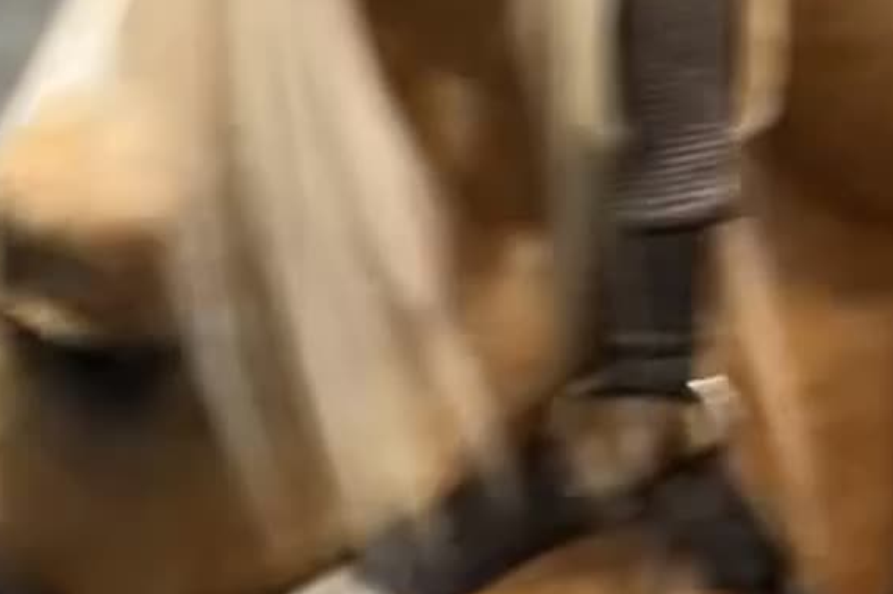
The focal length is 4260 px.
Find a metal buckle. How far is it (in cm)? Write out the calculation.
Location: (640, 435)
Edges: (566, 454), (735, 407)
Span in the image = √((735 − 566)² + (454 − 407)²) = 175 px
Physical span ≈ 5.5 cm
Depth = focal length × physical span / span in the image = 4260 × 5.5 / 175 = 133.9 cm
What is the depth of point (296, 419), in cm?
129.4
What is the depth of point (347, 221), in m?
1.242
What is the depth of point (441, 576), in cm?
133.8
